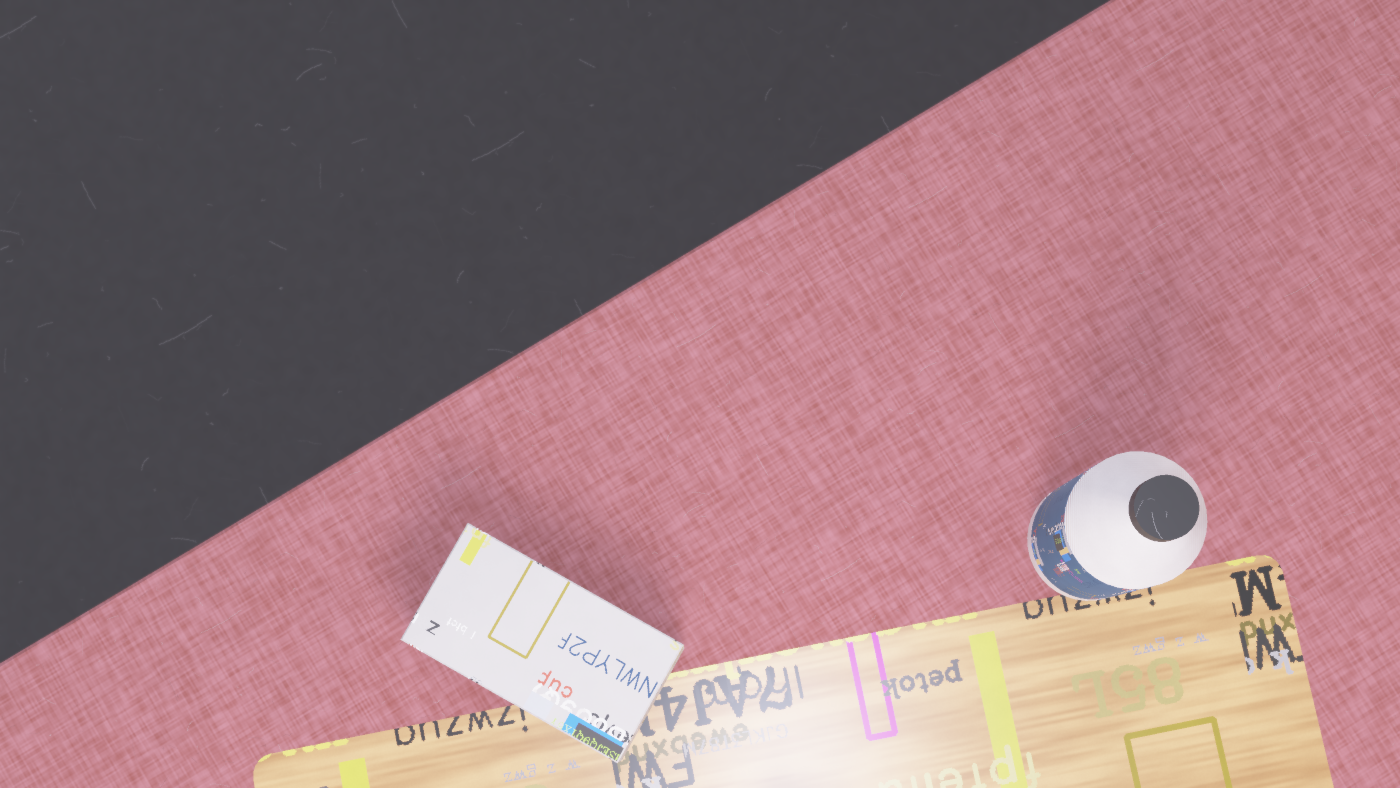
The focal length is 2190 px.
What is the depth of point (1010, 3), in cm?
223.4
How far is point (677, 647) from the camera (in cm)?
112.5
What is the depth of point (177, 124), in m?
2.215
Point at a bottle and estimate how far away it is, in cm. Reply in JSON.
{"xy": [1118, 527], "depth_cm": 103.2}
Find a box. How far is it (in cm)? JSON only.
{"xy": [543, 643], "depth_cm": 112.6}
